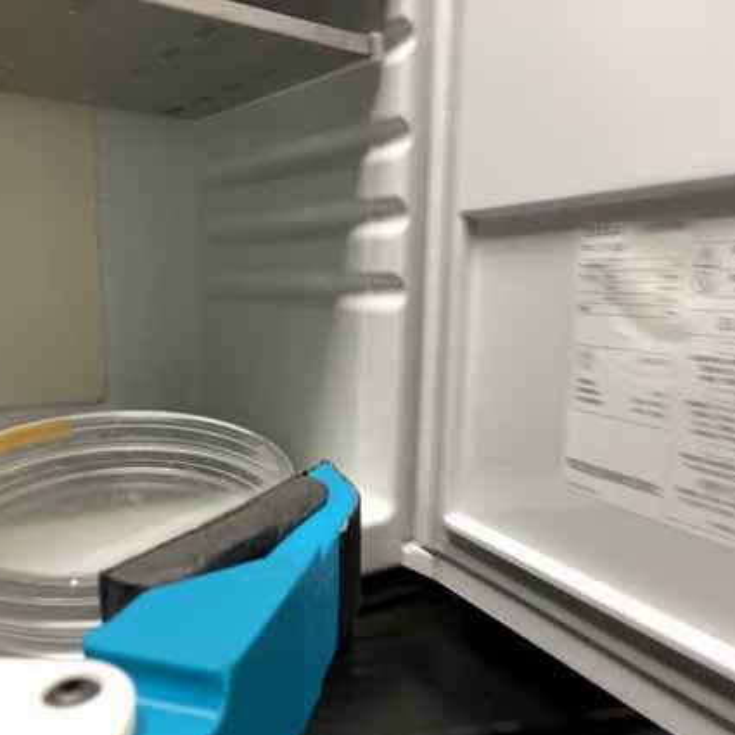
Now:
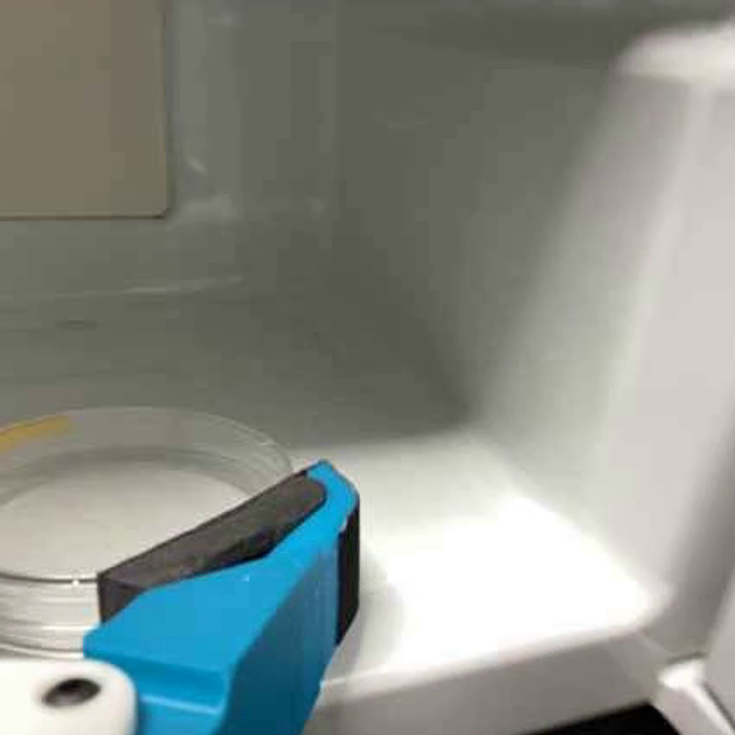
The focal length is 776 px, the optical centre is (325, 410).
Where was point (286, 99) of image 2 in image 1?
[165, 319]
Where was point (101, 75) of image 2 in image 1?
[58, 311]
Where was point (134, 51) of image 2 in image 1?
[77, 297]
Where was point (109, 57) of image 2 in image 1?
[63, 301]
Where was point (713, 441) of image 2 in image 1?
[401, 440]
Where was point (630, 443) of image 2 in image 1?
[372, 453]
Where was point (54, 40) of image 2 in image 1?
[32, 293]
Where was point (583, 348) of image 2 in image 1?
[347, 418]
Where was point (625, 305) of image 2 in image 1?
[360, 393]
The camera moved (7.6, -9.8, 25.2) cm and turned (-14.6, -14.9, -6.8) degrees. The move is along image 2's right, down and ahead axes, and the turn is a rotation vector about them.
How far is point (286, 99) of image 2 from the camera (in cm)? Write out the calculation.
In image 1: (165, 319)
Lens distortion: small
With the camera's turn undone = (165, 319) rotated by (14.6, 14.9, 6.8) degrees = (391, 103)
Disparity in x = 391 − 286 = 105 px
Pixels from centre = 391 − 325 = 66 px
Depth = (focal length × move right − pixels from centre × move ahead) / disparity = (776 × 7.6 − 66 × 25.2) / 105 = (5897.6 − 1663.2) / 105 = 4234.4 / 105 = 40.3 cm
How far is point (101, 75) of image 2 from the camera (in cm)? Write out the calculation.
In image 1: (58, 311)
Lens distortion: small
With the camera's turn undone = (58, 311) rotated by (14.6, 14.9, 6.8) degrees = (285, 89)
Disparity in x = 285 − 101 = 184 px
Pixels from centre = 285 − 325 = -40 px
Depth = (focal length × move right − pixels from centre × move ahead) / disparity = (776 × 7.6 − (-40) × 25.2) / 184 = (5897.6 − (-1008)) / 184 = 6905.6 / 184 = 37.5 cm
